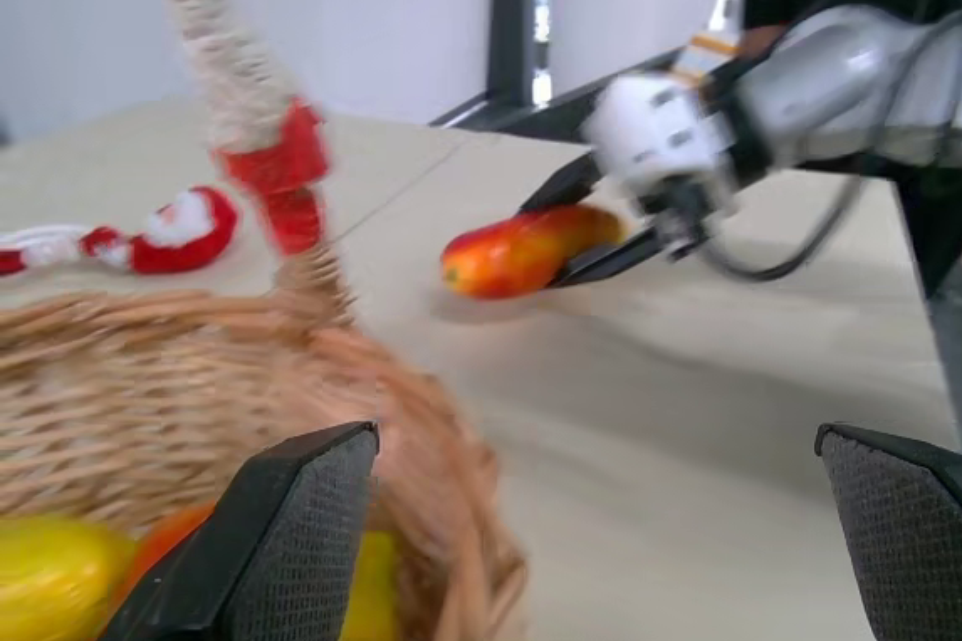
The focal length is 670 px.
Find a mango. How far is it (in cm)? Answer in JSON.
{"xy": [522, 252], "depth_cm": 35.4}
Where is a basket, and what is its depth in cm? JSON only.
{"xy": [203, 380], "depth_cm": 21.1}
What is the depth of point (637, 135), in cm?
29.7
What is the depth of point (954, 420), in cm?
31.9
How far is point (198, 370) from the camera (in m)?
0.210
